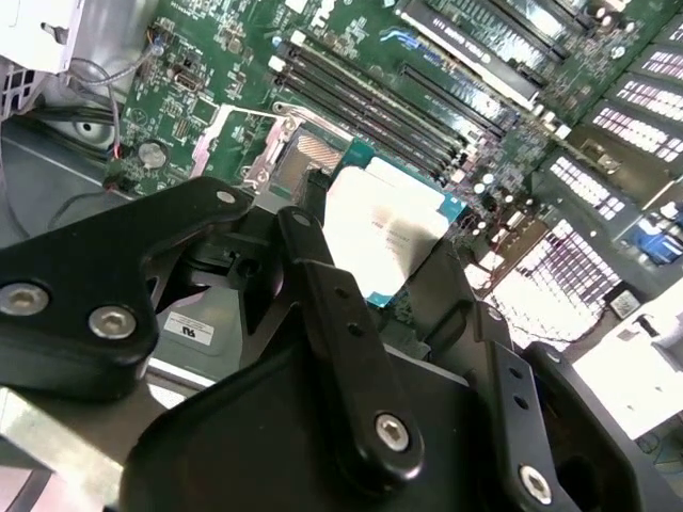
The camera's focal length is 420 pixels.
<question>For this image, determine the depth of point (38, 249).</question>
<answer>6.9 cm</answer>
<question>What is the distance between the camera and the cpu located at (381, 237)?</question>
<answer>14.7 cm</answer>
<question>How much further from the camera does point (196, 161) appear to be than point (493, 77)?</question>
<answer>4.1 cm</answer>
<question>what is distance between point (196, 161) and the cpu located at (381, 237)</question>
<answer>16.4 cm</answer>
<question>the depth at point (362, 371)?</question>
<answer>7.2 cm</answer>
